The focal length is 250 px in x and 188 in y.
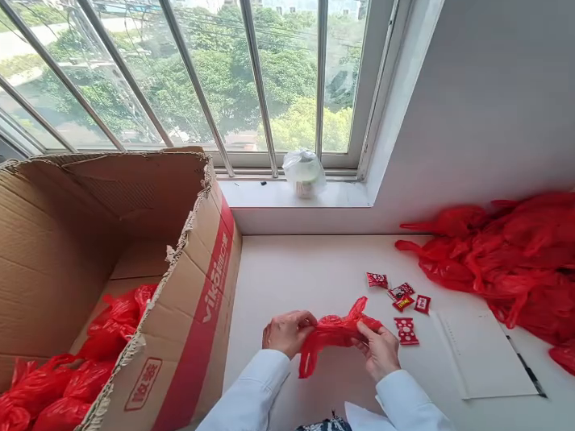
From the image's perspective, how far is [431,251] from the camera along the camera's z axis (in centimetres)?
63.7

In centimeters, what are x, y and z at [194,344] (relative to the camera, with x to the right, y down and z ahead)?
(-13.6, 25.7, 39.1)

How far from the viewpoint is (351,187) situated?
0.751 meters

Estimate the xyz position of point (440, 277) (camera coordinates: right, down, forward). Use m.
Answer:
(0.405, 0.218, 0.613)

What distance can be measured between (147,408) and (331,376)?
46.3 cm

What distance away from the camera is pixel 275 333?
39.6 cm

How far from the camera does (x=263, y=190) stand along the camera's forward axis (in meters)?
0.768

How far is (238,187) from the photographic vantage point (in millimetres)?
786

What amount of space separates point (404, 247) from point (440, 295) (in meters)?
0.197

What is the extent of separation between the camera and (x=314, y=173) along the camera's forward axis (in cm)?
64.9

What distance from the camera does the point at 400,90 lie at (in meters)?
0.503

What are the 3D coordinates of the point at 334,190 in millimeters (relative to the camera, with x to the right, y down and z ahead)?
(142, -101, 759)

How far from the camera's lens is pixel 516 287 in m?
0.542

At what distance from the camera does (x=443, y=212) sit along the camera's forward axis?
65.2 cm
